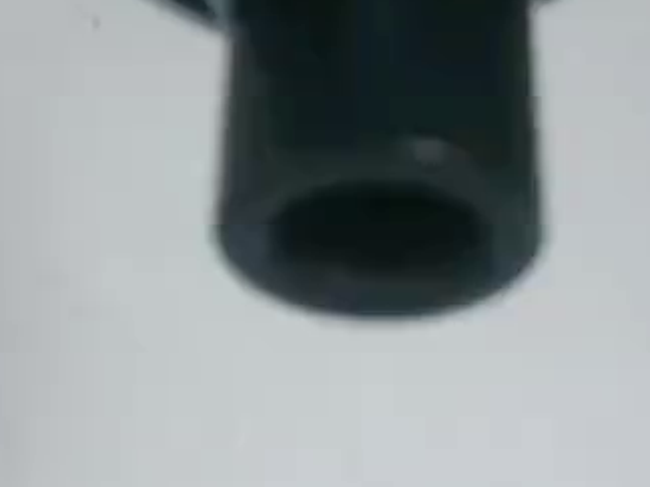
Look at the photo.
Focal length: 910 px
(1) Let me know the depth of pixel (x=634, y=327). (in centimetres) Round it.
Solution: Roughly 28 centimetres from the viewpoint.
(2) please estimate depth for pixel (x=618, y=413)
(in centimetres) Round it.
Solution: 29 centimetres.
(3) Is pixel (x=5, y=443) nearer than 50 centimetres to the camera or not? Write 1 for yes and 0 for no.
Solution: 1
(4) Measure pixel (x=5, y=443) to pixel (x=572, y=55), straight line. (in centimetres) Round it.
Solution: 19 centimetres
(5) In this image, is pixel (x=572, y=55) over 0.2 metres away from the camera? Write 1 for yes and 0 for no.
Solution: 1
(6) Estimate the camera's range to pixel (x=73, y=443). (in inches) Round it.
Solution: I'd estimate 11 inches.
